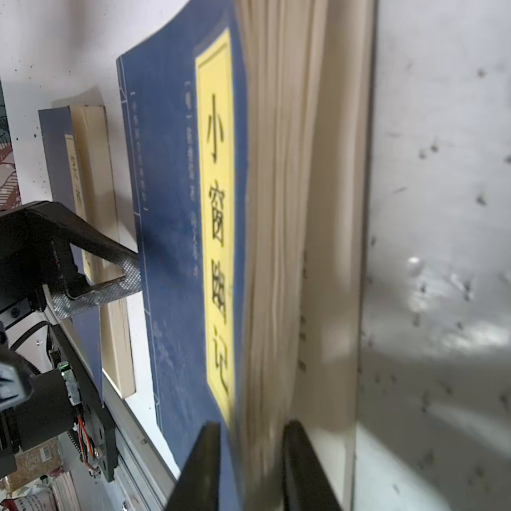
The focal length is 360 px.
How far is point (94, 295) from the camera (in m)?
0.21
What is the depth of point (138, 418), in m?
0.26
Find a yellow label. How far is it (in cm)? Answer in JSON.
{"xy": [215, 88], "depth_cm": 8.9}
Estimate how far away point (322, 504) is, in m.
0.07
